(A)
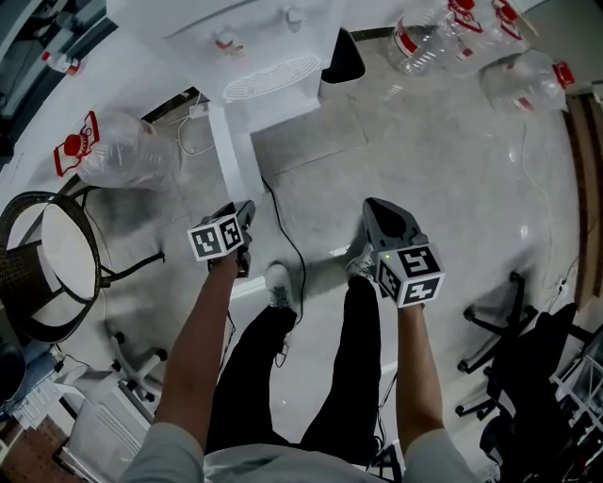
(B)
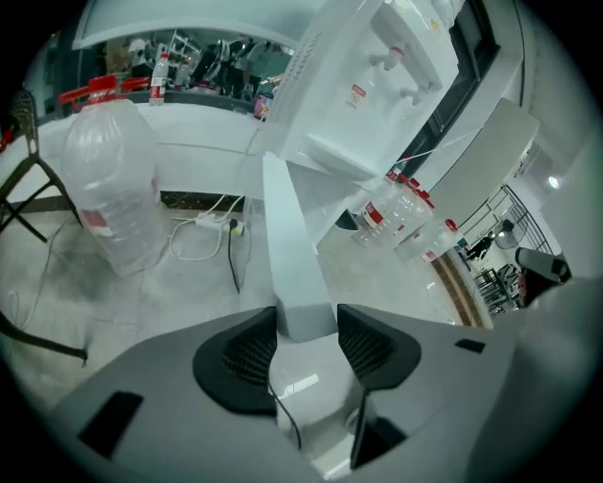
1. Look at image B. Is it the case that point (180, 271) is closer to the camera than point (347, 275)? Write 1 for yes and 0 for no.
1
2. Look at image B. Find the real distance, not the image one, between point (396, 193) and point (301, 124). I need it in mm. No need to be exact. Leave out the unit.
738
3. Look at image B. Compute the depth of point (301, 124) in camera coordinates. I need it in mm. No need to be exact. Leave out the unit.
198
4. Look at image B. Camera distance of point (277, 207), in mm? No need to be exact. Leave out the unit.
134
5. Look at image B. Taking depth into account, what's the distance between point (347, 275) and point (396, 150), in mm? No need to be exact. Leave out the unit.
572
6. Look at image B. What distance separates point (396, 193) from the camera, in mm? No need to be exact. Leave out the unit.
706
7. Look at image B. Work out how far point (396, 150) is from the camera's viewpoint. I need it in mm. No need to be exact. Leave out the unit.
293
